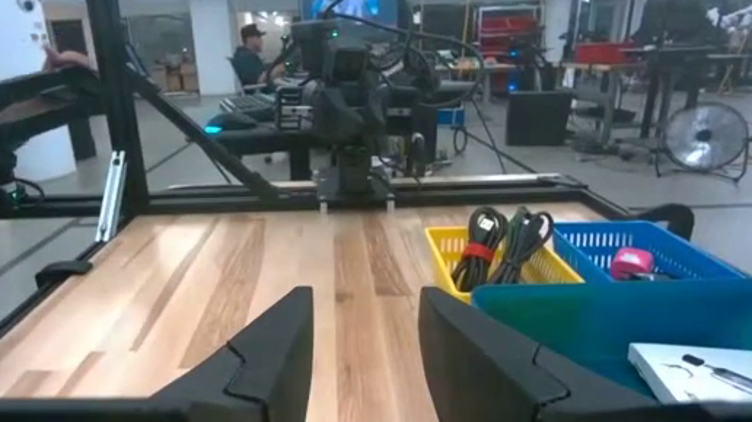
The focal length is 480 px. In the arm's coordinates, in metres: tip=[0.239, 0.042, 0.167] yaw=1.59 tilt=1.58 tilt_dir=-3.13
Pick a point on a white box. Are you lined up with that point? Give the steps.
White box: at (688, 373)
Spot straight below the gripper: below the picture
Offset right in the picture ≈ 0.253 m
Offset up in the picture ≈ 0.182 m
Picture right, in the arm's axes = (cos(yaw), sin(yaw)) = (cos(1.59), sin(1.59)) = (-0.019, 1.000)
Picture up, in the arm's axes = (-sin(yaw), cos(yaw)) = (-1.000, -0.019)
Move = offset right · picture right + offset up · picture up = 0.253 · (-0.019, 1.000) + 0.182 · (-1.000, -0.019) = (-0.187, 0.250) m
New position = tip + move = (0.239, 0.042) + (-0.187, 0.250) = (0.052, 0.292) m
Length of the move = √((-0.187)² + 0.250²) = 0.312 m
Lined up (within 0.02 m)? 0.312 ≥ 0.02, so no
